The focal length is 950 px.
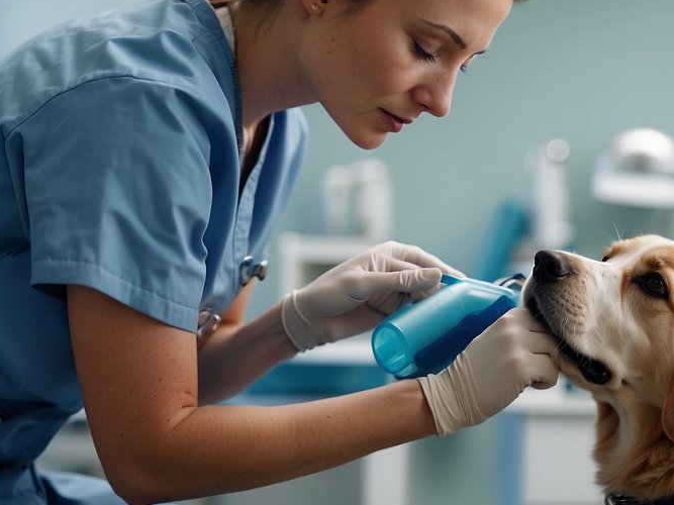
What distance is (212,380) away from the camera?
4.24 feet

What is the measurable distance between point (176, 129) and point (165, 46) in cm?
11

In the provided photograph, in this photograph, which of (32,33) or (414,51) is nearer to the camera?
(414,51)

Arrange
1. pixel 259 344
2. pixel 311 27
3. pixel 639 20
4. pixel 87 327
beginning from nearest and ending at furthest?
pixel 87 327 < pixel 311 27 < pixel 259 344 < pixel 639 20

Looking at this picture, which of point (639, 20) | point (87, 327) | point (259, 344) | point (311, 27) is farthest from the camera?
point (639, 20)

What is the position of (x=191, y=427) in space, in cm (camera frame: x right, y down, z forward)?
(-13, 16, 88)

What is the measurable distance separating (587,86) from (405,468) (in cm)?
124

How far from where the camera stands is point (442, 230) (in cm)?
286

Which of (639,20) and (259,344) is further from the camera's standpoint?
(639,20)

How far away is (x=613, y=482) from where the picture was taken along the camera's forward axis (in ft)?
3.78

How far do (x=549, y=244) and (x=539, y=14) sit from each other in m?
0.77

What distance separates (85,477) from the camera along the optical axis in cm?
128

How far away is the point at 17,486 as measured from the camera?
1082 millimetres

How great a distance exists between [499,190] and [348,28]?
188 centimetres

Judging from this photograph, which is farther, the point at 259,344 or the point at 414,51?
the point at 259,344

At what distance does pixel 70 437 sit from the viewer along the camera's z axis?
236 centimetres

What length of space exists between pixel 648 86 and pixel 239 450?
85.6 inches

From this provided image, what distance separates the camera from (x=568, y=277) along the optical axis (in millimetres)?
1109

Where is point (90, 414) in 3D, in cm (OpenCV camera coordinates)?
(-23, 15, 88)

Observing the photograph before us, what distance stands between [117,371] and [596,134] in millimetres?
2154

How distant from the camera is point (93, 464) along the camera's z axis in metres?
2.47

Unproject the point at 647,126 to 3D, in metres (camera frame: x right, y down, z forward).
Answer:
(0.89, -0.36, 2.72)

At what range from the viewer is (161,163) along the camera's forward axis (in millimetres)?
890
